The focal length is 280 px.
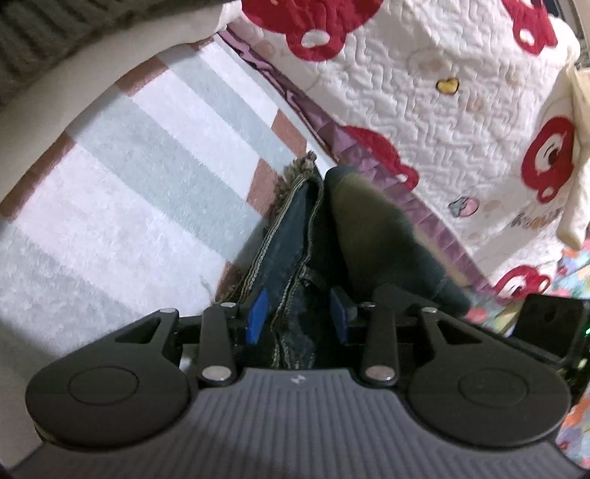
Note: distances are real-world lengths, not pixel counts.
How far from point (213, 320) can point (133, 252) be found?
3.11 inches

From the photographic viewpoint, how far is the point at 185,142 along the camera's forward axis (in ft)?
0.645

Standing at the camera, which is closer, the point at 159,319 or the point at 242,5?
the point at 159,319

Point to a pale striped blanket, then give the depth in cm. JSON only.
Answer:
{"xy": [126, 192], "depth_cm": 14.3}

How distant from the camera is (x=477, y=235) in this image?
573 mm

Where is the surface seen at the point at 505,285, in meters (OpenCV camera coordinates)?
(0.641, 0.147, 0.661)

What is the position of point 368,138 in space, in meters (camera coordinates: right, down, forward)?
(0.123, -0.170, 0.436)

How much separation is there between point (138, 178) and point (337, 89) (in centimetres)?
33.6

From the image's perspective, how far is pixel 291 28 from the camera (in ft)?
1.010

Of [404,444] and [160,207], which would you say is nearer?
[404,444]

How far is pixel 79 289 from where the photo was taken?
0.103m

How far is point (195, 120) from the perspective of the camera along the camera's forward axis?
0.698 feet

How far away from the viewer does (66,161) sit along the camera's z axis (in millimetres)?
111

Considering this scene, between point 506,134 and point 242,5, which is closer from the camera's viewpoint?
point 242,5

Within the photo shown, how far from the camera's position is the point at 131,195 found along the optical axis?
0.479 ft

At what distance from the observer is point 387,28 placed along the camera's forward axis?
29.3 cm

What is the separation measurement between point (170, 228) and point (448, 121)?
0.452 meters

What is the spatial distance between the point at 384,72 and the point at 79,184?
16.09 inches
